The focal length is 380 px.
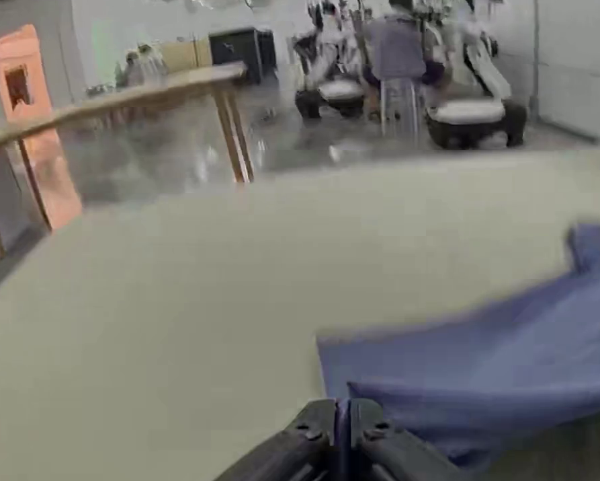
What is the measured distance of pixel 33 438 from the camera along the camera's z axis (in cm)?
37.0

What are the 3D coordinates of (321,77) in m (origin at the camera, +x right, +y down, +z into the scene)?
(0.191, -1.627, 3.595)

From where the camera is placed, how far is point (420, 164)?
103.4 cm

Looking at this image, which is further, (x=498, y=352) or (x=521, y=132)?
(x=521, y=132)

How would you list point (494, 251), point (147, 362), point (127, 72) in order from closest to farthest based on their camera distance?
point (147, 362)
point (494, 251)
point (127, 72)

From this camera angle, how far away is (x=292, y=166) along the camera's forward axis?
2671mm

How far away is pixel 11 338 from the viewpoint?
1.867ft

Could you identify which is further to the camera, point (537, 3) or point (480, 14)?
point (537, 3)

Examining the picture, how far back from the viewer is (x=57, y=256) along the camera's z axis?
0.842m

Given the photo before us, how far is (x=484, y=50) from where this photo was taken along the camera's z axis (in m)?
2.184

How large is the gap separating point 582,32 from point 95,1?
24.686 feet

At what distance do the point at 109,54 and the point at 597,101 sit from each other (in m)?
7.679

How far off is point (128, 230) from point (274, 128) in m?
3.145

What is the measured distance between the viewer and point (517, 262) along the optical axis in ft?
1.806

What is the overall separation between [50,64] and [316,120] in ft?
17.280

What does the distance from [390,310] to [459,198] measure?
0.412 metres

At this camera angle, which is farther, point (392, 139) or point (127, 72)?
point (127, 72)

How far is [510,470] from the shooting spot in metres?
0.270

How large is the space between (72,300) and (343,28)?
3411mm

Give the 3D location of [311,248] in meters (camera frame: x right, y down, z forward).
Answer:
(0.021, 0.015, 0.696)

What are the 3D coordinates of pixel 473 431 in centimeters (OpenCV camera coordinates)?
(11.3, 12.9, 21.8)

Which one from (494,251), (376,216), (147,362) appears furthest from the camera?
(376,216)

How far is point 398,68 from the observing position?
9.088ft
